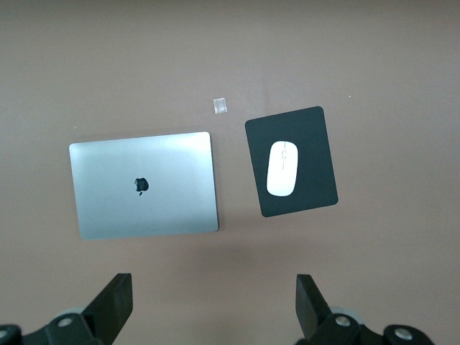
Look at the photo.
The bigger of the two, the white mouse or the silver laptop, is the silver laptop.
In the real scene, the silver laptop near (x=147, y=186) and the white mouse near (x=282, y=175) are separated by 28.3 cm, point to point.
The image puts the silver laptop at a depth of 58.7 cm.
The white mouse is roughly 6.0 cm across.
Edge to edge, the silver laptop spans 20.7 cm.
